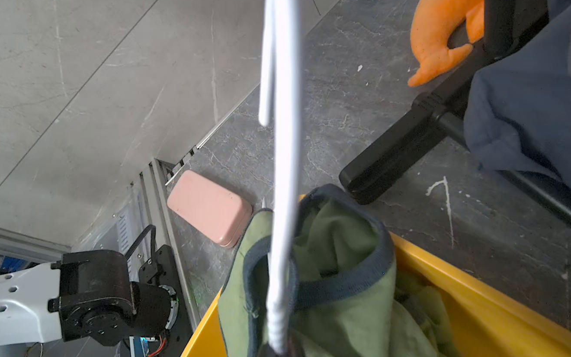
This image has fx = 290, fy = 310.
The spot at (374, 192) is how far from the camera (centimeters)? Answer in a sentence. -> Looking through the camera, the spot at (374, 192) is about 31 cm away.
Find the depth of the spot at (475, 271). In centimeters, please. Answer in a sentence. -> Measured from the camera, the spot at (475, 271) is 25 cm away.
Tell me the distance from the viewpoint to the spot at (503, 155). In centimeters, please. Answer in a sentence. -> The distance between the lens and the spot at (503, 155) is 23 cm.
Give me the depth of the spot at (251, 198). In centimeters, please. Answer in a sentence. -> Relative to the camera, the spot at (251, 198) sits at a depth of 42 cm.
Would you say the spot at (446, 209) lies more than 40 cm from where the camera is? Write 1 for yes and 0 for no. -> 0
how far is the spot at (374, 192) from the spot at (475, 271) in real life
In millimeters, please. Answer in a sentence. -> The estimated distance from the spot at (374, 192) to the spot at (475, 271) is 113 mm.
